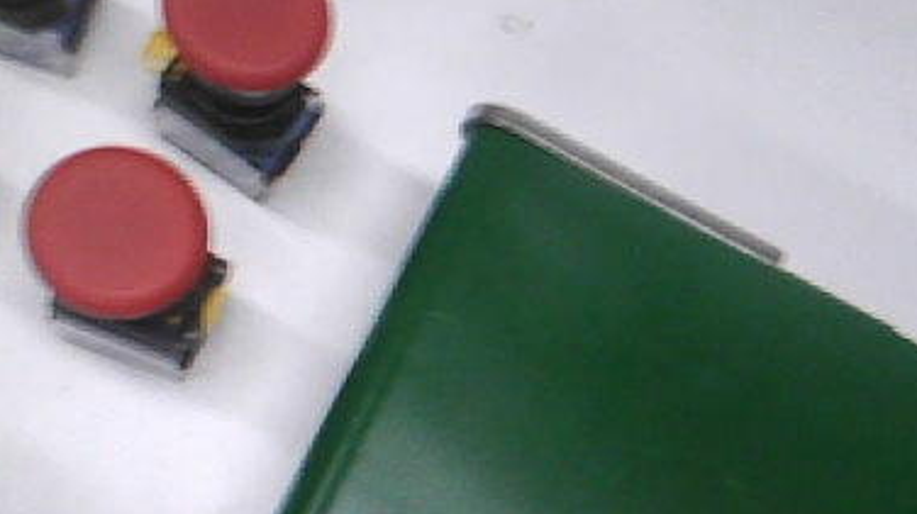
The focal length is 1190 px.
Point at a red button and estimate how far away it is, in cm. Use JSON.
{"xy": [115, 220], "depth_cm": 25.3}
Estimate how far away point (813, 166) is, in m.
0.372
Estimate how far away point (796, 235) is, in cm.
36.5
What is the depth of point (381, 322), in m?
0.270
